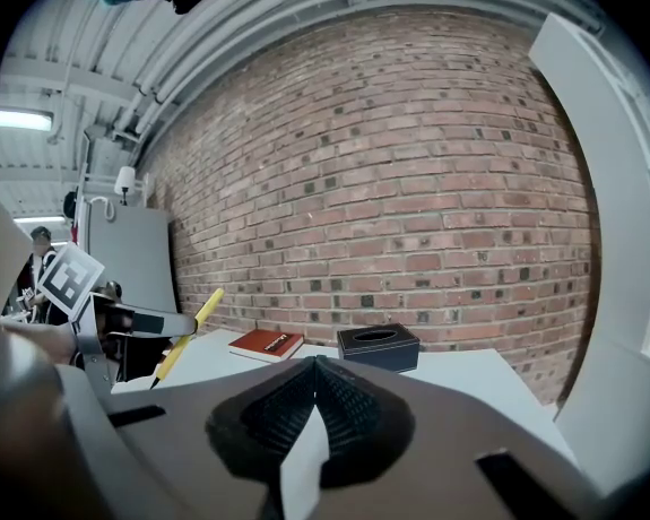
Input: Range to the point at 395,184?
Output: 487 millimeters
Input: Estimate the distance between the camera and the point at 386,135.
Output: 483 millimeters
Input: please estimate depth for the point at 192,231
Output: 828 millimeters
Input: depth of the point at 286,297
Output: 632 millimeters
